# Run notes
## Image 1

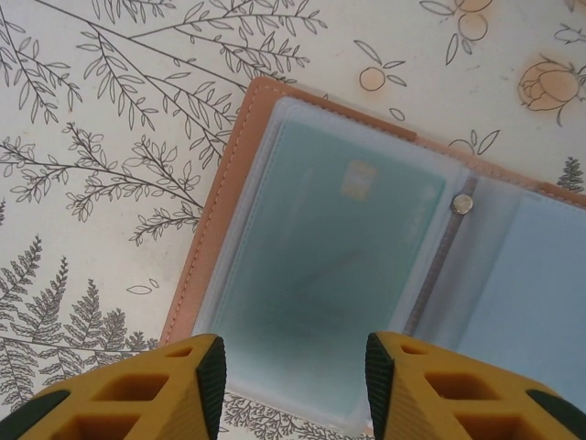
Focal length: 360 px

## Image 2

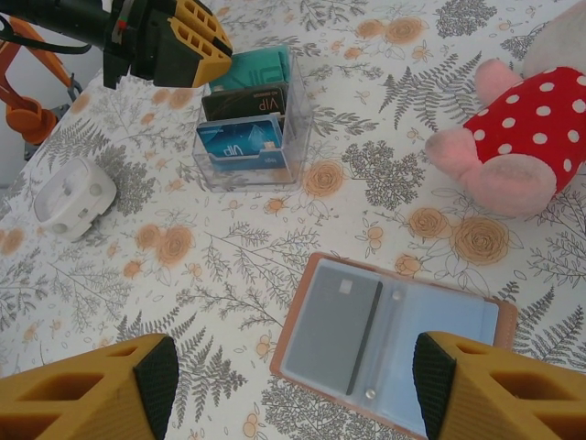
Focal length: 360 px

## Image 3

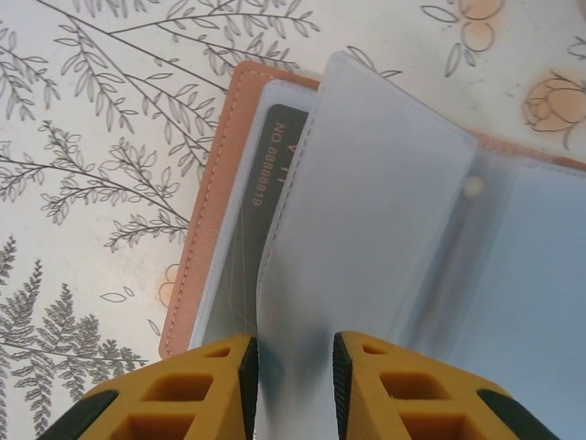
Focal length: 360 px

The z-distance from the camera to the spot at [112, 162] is 12.3cm.
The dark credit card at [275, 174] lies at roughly 10.9cm from the camera.
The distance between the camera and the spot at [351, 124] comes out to 9.7cm.
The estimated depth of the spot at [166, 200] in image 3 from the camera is 12.3cm.
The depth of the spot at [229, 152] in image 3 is 11.7cm.
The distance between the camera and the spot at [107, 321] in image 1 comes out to 13.4cm.
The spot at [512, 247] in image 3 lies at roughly 10.4cm from the camera.
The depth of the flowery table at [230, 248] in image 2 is 35.7cm.
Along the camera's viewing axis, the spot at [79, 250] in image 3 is 12.7cm out.
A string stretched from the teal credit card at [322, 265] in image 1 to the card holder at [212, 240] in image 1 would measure 4.0cm.
